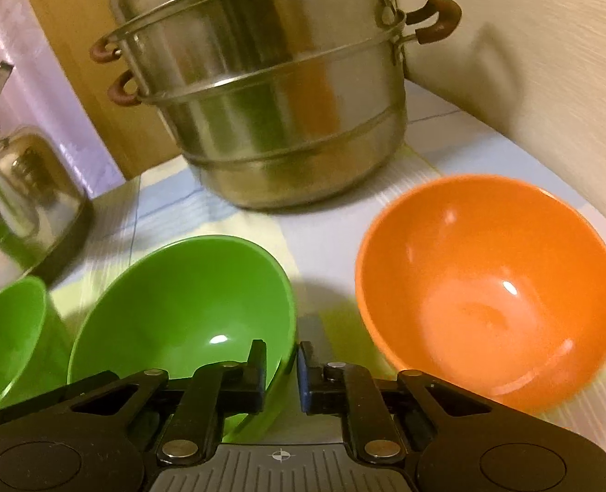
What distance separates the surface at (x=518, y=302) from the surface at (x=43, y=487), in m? 0.251 m
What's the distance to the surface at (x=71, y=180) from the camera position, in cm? 39.4 cm
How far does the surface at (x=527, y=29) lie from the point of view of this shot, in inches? 9.7 in
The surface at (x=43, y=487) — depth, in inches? 1.3 in
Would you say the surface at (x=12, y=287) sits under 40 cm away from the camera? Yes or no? yes
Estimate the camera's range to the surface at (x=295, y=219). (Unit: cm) 33.7 cm
